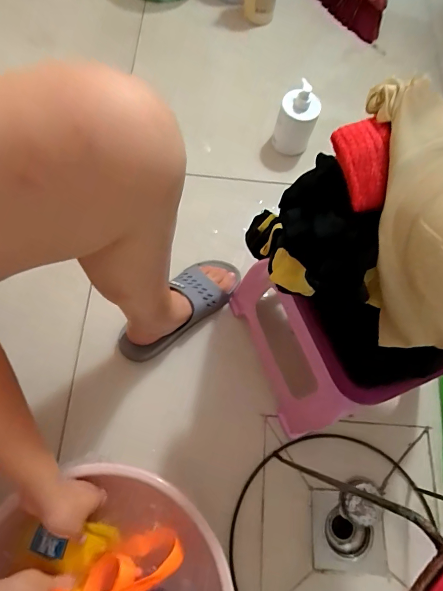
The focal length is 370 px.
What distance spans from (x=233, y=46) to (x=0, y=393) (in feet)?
3.12

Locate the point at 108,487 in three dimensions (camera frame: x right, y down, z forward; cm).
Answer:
(-15.4, 26.0, 50.2)

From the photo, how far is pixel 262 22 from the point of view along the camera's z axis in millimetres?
969

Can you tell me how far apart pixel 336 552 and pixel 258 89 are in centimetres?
97.8

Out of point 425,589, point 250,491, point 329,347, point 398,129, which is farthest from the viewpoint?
point 250,491

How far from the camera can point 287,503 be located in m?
0.65

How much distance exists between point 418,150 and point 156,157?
202 mm

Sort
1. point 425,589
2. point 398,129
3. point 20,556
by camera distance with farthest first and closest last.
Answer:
point 20,556, point 398,129, point 425,589

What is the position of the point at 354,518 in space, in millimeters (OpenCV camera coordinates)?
(228, 381, 631)

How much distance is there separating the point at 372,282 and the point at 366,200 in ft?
0.31

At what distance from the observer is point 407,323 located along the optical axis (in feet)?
1.15

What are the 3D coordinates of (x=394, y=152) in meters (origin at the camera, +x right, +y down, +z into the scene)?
(0.138, -0.115, 0.296)

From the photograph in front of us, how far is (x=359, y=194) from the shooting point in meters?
0.31

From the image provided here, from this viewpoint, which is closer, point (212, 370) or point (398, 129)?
point (398, 129)

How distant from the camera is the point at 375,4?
959mm

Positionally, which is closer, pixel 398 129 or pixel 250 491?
pixel 398 129

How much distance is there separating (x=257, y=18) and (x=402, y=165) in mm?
909

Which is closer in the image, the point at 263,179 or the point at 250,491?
the point at 250,491

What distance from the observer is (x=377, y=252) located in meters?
0.32

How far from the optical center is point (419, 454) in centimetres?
67.3

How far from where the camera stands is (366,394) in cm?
43.7

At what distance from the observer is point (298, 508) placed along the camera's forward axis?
2.119 ft

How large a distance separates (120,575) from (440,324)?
1.659 ft
